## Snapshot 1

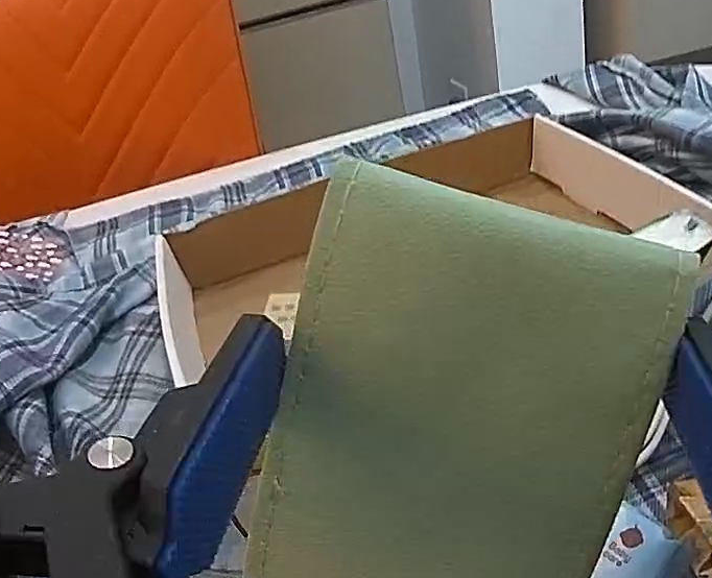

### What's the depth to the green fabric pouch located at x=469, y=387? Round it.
~4 in

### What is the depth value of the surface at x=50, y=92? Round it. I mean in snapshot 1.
~21 in

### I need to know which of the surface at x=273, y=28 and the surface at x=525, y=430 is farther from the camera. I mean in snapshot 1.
the surface at x=273, y=28

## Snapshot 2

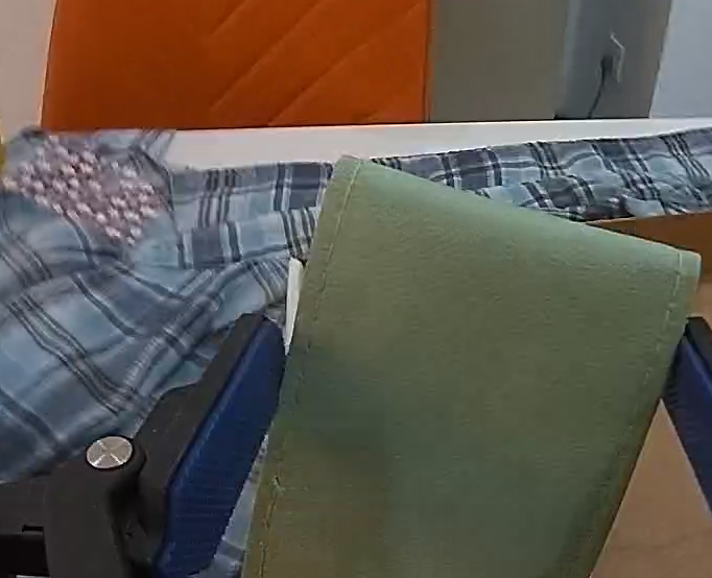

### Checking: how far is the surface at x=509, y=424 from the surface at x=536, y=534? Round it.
~1 in

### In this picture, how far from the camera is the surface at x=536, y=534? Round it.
~4 in

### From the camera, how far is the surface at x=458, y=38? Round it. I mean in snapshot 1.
~56 in

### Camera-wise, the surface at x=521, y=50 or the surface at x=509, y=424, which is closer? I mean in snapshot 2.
the surface at x=509, y=424

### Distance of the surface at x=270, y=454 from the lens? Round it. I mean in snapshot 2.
~5 in

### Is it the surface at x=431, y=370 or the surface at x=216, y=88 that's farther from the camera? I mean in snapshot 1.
the surface at x=216, y=88

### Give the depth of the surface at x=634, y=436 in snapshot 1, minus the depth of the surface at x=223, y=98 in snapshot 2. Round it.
-15 in

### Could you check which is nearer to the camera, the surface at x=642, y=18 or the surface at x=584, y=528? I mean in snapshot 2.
the surface at x=584, y=528

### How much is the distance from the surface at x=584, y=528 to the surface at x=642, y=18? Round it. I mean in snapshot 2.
~52 in

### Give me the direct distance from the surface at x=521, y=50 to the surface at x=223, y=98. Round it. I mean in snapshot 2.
~27 in

